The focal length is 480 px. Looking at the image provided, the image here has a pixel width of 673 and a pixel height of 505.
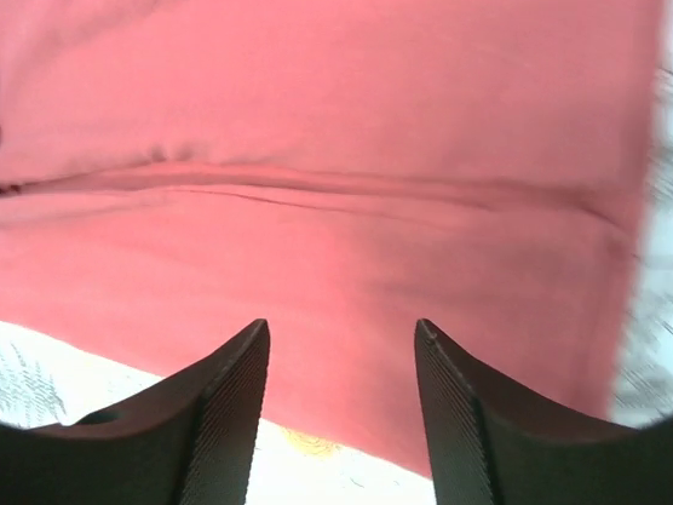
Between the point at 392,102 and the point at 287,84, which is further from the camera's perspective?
the point at 287,84

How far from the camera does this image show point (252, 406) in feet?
0.389

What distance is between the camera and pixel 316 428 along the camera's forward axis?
24.3cm

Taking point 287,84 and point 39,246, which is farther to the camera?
point 39,246

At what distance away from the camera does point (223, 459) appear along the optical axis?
92 millimetres

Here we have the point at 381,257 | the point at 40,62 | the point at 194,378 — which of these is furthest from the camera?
the point at 40,62

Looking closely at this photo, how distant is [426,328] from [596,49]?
104 mm

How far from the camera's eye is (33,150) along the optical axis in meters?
0.323

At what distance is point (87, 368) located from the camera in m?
0.352

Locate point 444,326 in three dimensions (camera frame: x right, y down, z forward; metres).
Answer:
(0.045, 0.031, 0.196)

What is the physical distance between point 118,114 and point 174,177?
2.14 inches

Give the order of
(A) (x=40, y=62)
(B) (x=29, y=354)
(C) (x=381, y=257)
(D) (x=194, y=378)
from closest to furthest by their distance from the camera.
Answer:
(D) (x=194, y=378), (C) (x=381, y=257), (A) (x=40, y=62), (B) (x=29, y=354)

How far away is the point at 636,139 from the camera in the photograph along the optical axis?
0.486 feet

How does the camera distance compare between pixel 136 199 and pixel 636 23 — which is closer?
pixel 636 23

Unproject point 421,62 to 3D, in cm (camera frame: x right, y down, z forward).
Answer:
(3.2, -7.1, 17.9)

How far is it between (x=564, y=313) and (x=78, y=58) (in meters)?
0.295

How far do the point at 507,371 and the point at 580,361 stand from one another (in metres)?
0.027

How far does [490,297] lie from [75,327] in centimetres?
29.5

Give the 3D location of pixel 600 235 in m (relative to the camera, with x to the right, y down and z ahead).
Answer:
(0.090, -0.006, 0.159)

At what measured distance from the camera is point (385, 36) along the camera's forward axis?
0.185 meters

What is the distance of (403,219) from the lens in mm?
195

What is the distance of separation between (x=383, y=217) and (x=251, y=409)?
0.107 metres

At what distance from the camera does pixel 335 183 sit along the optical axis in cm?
20.9
